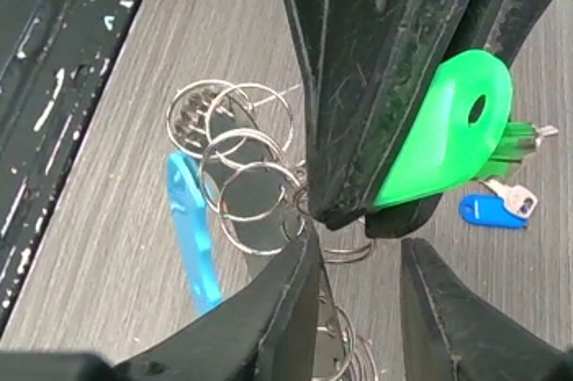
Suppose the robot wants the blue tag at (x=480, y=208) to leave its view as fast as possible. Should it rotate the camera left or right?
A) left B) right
A

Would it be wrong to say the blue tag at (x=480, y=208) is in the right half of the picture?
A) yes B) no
B

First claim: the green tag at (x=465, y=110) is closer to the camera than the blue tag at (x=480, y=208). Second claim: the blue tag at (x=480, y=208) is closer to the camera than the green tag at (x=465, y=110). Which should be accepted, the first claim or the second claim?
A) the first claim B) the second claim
A

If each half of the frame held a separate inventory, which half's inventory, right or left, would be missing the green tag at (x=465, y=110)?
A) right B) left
B

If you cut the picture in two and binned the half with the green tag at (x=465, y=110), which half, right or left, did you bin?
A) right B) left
A

